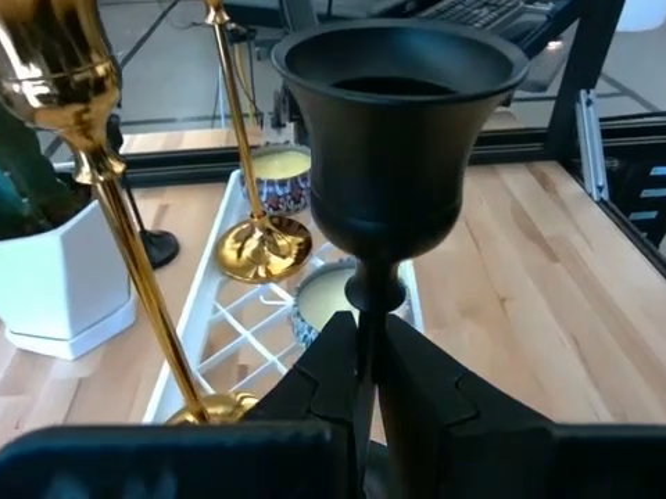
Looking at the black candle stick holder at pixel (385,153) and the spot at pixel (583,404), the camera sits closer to the black candle stick holder at pixel (385,153).
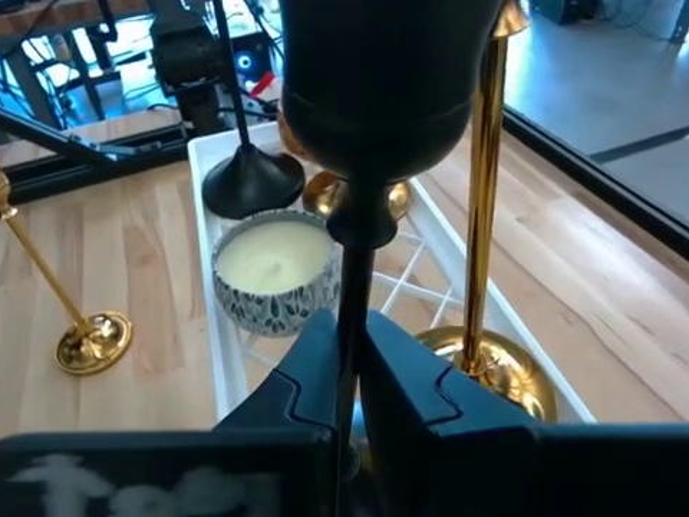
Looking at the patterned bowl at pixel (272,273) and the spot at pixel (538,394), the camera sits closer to the spot at pixel (538,394).
